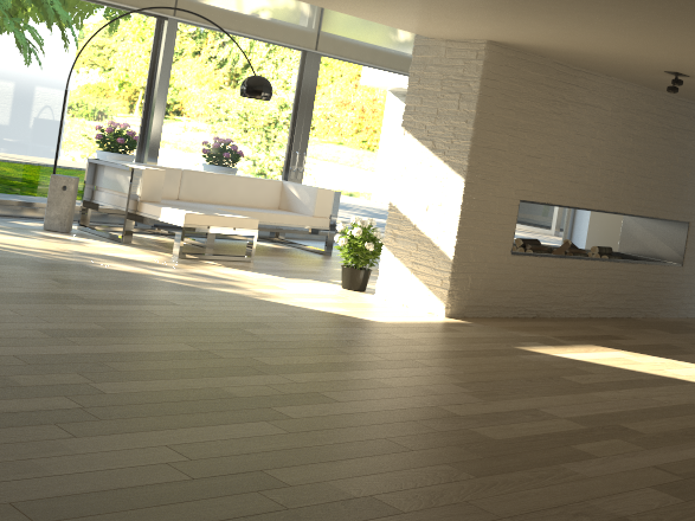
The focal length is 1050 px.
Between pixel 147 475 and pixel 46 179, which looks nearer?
pixel 147 475

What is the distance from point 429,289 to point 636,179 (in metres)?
2.43

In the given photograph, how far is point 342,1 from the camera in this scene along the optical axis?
6.40 metres

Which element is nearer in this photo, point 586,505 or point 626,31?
point 586,505

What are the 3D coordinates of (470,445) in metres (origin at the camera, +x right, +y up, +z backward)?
(0.47, -0.70, -4.06)

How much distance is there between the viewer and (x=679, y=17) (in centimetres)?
517

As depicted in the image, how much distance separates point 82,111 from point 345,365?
554 centimetres

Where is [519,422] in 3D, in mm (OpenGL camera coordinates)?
(736, -689, -4574)

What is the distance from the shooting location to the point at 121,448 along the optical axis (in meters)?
3.37

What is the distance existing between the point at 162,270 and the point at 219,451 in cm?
419

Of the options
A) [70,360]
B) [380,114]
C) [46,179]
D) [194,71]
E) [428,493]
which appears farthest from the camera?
[380,114]

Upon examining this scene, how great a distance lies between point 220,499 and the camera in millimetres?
3056

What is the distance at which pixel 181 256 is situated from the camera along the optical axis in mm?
8381

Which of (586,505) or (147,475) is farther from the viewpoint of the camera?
(586,505)

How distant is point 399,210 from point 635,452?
364 centimetres

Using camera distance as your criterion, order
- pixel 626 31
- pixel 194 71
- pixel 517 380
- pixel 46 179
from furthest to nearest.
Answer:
pixel 194 71 > pixel 46 179 > pixel 626 31 > pixel 517 380

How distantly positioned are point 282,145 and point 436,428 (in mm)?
7473

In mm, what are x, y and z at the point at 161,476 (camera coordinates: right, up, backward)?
(-549, -634, -3166)

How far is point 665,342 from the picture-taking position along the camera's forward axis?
7842 millimetres

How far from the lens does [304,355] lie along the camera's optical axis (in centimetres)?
528

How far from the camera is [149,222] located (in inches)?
341

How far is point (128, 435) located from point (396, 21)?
4.20 metres

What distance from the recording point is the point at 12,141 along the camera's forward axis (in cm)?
936
